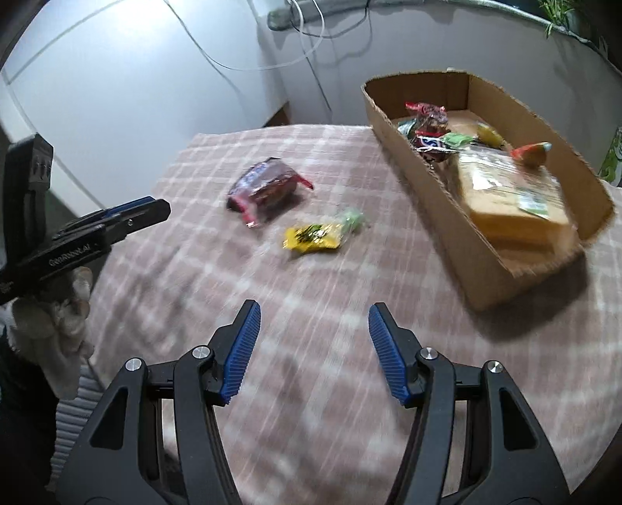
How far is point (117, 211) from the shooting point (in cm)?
15.9

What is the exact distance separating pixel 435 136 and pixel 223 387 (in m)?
0.242

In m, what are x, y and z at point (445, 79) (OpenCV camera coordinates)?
(0.169, -0.211, 0.215)

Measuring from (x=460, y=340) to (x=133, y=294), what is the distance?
12.97 inches

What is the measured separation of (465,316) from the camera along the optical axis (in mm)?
133

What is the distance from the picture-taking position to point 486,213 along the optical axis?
0.127 meters

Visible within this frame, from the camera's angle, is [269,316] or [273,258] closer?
[269,316]

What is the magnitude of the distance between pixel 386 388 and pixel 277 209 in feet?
0.595

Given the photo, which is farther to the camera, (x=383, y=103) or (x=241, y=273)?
(x=383, y=103)

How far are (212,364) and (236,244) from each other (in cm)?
16.1

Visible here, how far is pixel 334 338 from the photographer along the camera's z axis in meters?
0.151

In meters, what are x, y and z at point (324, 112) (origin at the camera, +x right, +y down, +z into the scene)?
(0.039, -0.424, 0.684)

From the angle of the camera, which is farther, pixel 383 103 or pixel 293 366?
pixel 383 103

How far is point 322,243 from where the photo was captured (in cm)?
18.7

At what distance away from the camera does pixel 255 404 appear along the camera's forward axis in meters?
0.136

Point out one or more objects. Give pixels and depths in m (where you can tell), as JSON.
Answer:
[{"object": "cardboard box", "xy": [422, 185]}, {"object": "yellow packet", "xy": [311, 238], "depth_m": 0.191}]

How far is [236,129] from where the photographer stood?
0.534m

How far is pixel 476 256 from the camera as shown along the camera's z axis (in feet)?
0.350
